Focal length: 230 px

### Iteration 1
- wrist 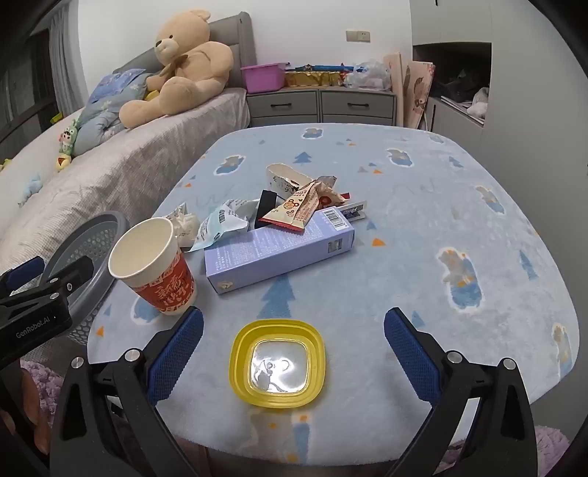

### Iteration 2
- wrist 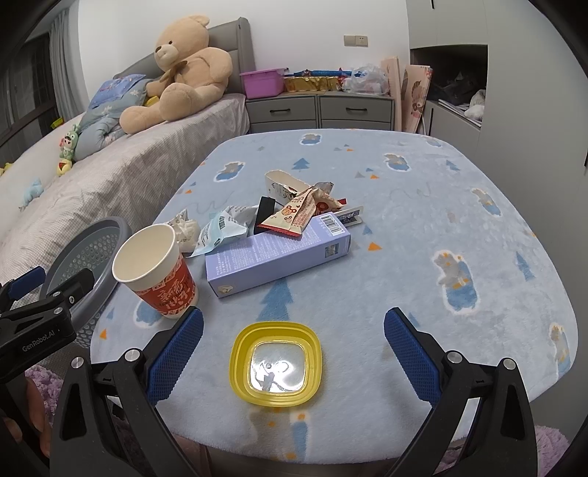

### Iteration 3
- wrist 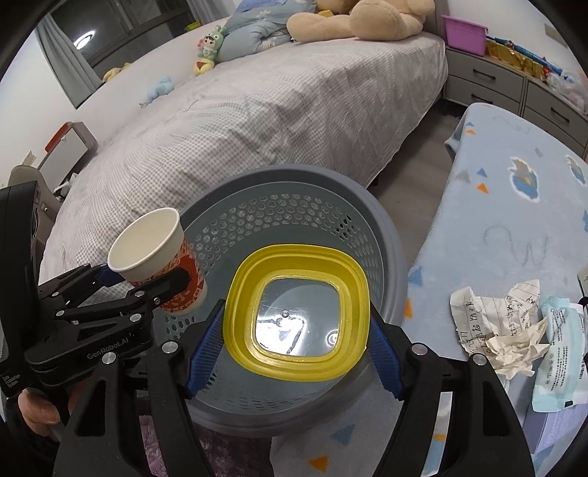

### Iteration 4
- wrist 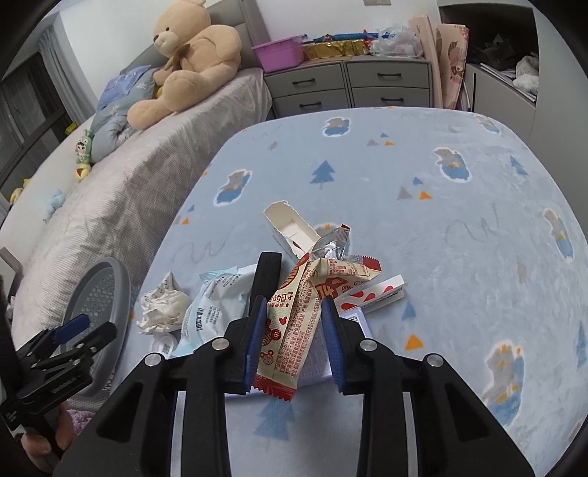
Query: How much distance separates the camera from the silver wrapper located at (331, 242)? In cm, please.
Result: 14.7 cm
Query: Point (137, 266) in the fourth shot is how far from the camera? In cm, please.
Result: 50.8 cm
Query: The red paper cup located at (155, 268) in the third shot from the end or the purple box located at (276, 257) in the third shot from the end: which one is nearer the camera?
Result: the red paper cup
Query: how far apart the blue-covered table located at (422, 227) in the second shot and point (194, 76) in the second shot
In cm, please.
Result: 143.3 cm
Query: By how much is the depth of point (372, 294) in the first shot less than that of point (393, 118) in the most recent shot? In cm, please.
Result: 16.2 cm
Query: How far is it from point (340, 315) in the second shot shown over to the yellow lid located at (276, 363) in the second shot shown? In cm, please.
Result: 7.3 cm
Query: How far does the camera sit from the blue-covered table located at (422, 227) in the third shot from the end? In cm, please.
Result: 26.7 cm
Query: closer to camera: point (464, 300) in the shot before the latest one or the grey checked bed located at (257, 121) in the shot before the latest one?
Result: point (464, 300) in the shot before the latest one
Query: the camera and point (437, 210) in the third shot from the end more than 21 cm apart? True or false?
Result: true
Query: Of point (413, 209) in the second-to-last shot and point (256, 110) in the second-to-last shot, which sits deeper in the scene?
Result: point (413, 209) in the second-to-last shot
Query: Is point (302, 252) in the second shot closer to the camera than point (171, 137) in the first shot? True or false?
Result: true
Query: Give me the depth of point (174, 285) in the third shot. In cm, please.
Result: 14.4 cm
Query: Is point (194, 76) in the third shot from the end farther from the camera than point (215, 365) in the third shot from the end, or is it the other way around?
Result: point (194, 76) in the third shot from the end
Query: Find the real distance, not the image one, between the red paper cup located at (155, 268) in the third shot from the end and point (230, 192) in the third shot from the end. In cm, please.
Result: 24.4 cm
